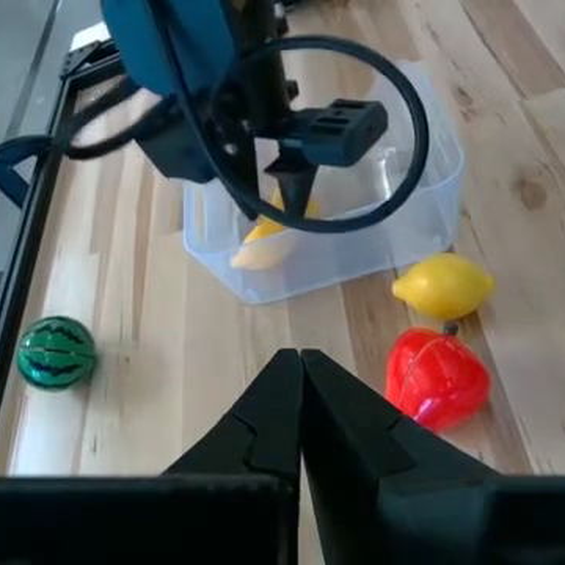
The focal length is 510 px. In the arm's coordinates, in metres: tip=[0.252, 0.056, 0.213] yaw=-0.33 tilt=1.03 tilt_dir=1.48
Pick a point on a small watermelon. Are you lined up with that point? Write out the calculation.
Small watermelon: pixel (57, 352)
Spot straight below the gripper: (432, 548)
Error right in the image: about -0.254 m
Error up in the image: about 0.148 m
Image right, in the arm's axes = (cos(yaw), sin(yaw)) = (cos(-0.33), sin(-0.33)) = (0.946, -0.324)
Image up, in the arm's axes = (-sin(yaw), cos(yaw)) = (0.324, 0.946)
Move = error right * image right + error up * image up = -0.254 * (0.946, -0.324) + 0.148 * (0.324, 0.946) = (-0.192, 0.222) m
Target = tip + move = (0.252, 0.056) + (-0.192, 0.222) = (0.060, 0.278) m
Distance to move = sqrt((-0.192)^2 + 0.222^2) = 0.294 m
Lined up (within 0.02 m)? 0.294 >= 0.02, so no
